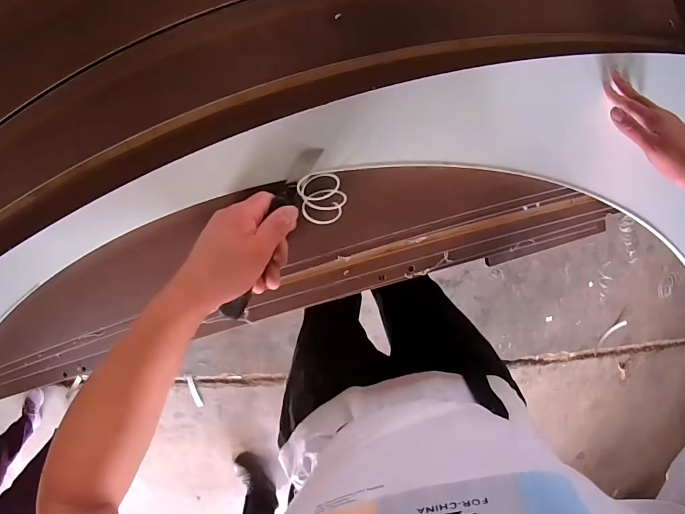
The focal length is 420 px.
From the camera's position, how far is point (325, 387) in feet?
2.001

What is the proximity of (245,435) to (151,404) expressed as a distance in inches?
52.85

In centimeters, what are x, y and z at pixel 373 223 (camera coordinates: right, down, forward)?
(3.6, -3.8, 47.2)

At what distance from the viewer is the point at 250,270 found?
0.371 m

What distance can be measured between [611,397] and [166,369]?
223.8 centimetres

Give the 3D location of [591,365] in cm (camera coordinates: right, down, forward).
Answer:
(125.0, 47.0, 172.7)

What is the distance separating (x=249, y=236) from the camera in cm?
36.8

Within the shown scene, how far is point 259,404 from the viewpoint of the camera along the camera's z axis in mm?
1460

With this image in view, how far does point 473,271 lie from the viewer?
150.3 cm

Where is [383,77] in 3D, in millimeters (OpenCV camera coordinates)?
(48, -192, 412)

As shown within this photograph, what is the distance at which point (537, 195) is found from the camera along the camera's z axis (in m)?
0.511

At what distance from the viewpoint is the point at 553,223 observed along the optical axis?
572 millimetres

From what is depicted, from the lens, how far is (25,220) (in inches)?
15.69

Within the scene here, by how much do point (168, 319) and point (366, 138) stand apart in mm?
267

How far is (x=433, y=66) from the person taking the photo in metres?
0.415
